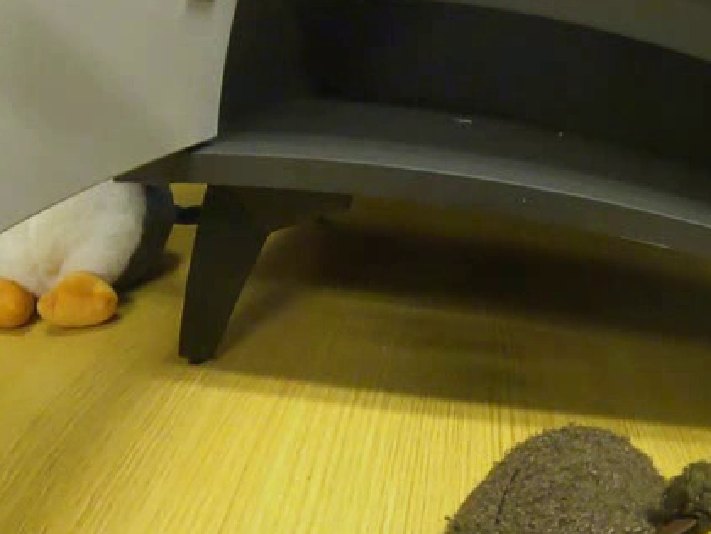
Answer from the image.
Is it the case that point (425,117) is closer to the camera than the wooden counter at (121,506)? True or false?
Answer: False
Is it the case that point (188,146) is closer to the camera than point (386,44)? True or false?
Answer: True
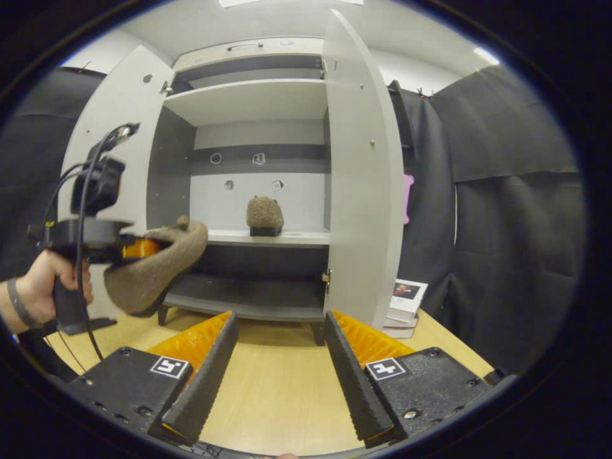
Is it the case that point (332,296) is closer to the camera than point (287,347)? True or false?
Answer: True
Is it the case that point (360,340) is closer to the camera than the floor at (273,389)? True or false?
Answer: True
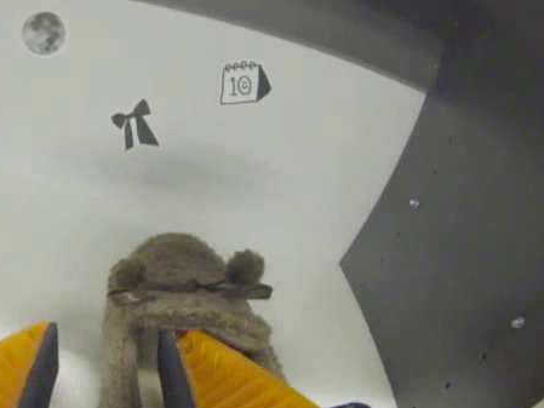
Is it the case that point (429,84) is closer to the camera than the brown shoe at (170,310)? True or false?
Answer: False
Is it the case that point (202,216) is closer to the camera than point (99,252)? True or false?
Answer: False
